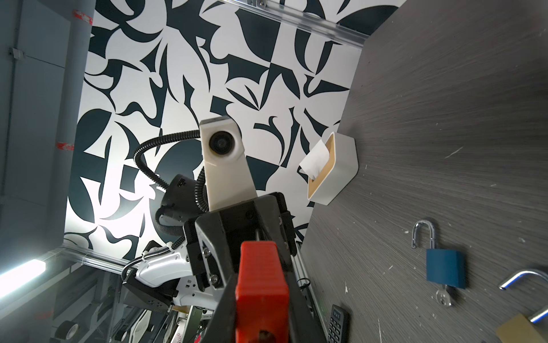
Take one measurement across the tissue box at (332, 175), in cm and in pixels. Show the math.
True size ≈ 19.4 cm
Edge pixels: (319, 203), (351, 137)
Size in pixels = sqrt((351 - 319)^2 + (203 - 137)^2) = 73 px
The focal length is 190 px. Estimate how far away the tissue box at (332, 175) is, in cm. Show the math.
Distance = focal length * true size / size in pixels = 190 * 19.4 / 73 = 50.5 cm
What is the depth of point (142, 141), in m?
0.729
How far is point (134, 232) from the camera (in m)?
0.777
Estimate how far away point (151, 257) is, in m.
0.401
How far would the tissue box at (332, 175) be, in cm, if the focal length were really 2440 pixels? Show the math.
Distance = focal length * true size / size in pixels = 2440 * 19.4 / 73 = 648.4 cm
